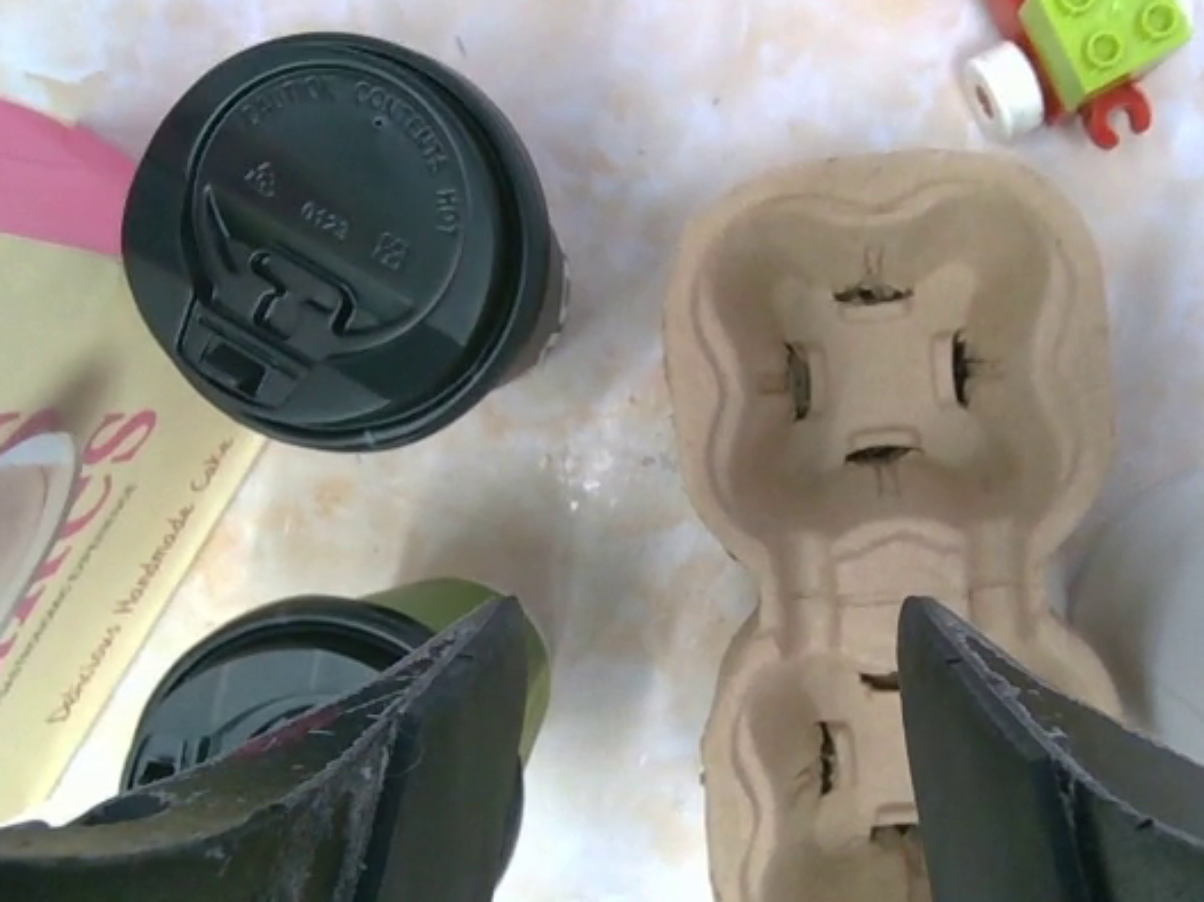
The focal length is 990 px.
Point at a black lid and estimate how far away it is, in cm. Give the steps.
Location: (343, 256)
Endpoints: (189, 91), (488, 390)
Apparent size = √((488 - 189)² + (390 - 91)²) = 423 px
Actual size ≈ 8.6 cm
Distance = focal length × actual size / apparent size = 990 × 8.6 / 423 = 20.1 cm
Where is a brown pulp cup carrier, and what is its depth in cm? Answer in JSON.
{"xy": [889, 307], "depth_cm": 27.6}
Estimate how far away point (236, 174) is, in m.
0.204
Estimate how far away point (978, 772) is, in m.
0.101
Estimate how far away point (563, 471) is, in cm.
32.8
